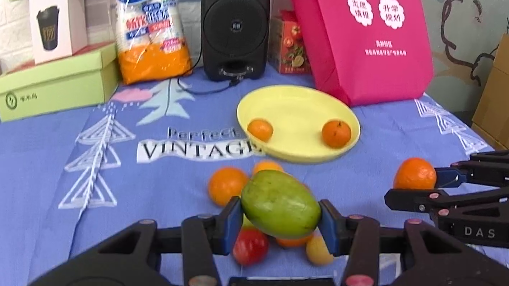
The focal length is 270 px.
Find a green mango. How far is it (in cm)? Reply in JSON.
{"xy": [280, 204], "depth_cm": 13.6}
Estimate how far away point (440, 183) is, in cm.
20.8
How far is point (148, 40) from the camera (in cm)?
44.4
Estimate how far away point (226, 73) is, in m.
0.500
